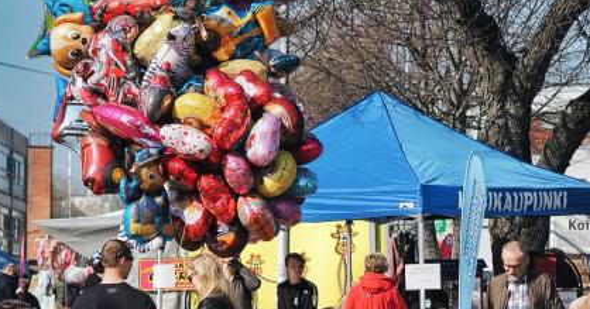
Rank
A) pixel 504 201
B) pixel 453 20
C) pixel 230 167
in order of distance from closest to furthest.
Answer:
1. pixel 230 167
2. pixel 504 201
3. pixel 453 20

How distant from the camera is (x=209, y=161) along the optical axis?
650 inches

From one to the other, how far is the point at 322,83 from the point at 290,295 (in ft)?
98.1

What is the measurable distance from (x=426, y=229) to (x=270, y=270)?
1181 cm

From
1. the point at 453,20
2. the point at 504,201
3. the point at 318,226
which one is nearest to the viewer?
the point at 504,201

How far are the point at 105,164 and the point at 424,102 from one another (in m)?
35.7

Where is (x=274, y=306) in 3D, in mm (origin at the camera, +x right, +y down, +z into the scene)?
(-284, 2110, 36583)

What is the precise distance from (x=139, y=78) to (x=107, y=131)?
398 millimetres

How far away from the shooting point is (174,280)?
2509 cm

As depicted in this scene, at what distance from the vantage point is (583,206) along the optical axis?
26.4 metres

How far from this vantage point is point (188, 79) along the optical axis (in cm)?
1665

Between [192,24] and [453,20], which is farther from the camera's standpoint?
[453,20]

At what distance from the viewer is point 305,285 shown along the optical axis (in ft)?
89.8

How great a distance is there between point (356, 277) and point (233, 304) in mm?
18793

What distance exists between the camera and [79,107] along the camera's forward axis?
1663 cm

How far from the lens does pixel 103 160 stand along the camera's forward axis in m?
16.6

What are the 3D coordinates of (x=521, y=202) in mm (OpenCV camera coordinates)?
(2160, 457, 25165)

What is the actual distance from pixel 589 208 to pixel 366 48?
82.7ft

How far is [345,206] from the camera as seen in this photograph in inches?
994

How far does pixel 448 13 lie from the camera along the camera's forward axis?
2994 centimetres

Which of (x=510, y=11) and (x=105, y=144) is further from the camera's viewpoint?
(x=510, y=11)

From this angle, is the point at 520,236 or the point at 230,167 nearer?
the point at 230,167

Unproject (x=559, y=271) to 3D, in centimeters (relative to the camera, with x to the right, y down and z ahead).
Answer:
(322, 143, 3209)
